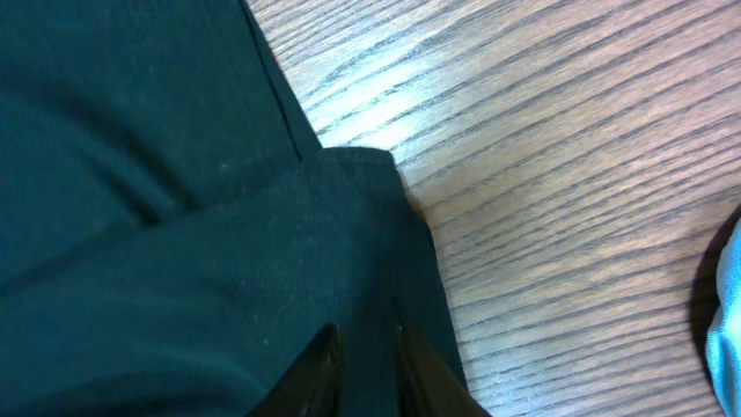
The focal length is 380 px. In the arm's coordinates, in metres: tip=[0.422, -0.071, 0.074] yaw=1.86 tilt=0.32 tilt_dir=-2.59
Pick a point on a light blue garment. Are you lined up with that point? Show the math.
Light blue garment: pixel (730, 277)
Going straight down, the gripper lands at: (382, 264)
Gap right in the picture ≈ 0.133 m
Gap up in the picture ≈ 0.003 m
Picture right, in the arm's axes = (cos(yaw), sin(yaw)) = (cos(1.86), sin(1.86)) = (-0.285, 0.958)
Picture up, in the arm's axes = (-sin(yaw), cos(yaw)) = (-0.958, -0.285)
Move = gap right × picture right + gap up × picture up = 0.133 × (-0.285, 0.958) + 0.003 × (-0.958, -0.285) = (-0.041, 0.127) m
New position = tip + move = (0.422, -0.071) + (-0.041, 0.127) = (0.381, 0.056) m
Distance to move = √((-0.041)² + 0.127²) = 0.133 m
Lined up (within 0.02 m)? 0.133 ≥ 0.02, so no
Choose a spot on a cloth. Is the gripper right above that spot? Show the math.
Cloth: pixel (206, 236)
Going straight down, the gripper lands at: (382, 264)
Gap right in the picture ≈ -0.085 m
Gap up in the picture ≈ 0.011 m
Picture right, in the arm's axes = (cos(yaw), sin(yaw)) = (cos(1.86), sin(1.86)) = (-0.285, 0.958)
Picture up, in the arm's axes = (-sin(yaw), cos(yaw)) = (-0.958, -0.285)
Move = gap right × picture right + gap up × picture up = -0.085 × (-0.285, 0.958) + 0.011 × (-0.958, -0.285) = (0.014, -0.085) m
New position = tip + move = (0.422, -0.071) + (0.014, -0.085) = (0.436, -0.156) m
Distance to move = √(0.014² + (-0.085)²) = 0.086 m
Lined up (within 0.02 m)? 0.086 ≥ 0.02, so no
